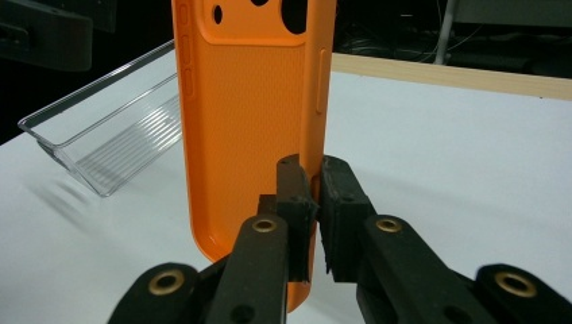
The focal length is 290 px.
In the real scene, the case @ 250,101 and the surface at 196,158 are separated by four centimetres, point to point.
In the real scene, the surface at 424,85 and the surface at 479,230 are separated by twenty-one centimetres, point to point.
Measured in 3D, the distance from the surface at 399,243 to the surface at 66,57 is fourteen centimetres.
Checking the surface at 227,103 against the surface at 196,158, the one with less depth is the surface at 227,103.
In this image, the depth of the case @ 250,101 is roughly ten centimetres.
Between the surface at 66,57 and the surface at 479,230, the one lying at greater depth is the surface at 479,230.
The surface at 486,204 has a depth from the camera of twenty-three centimetres.
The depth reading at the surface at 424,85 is thirty-seven centimetres.
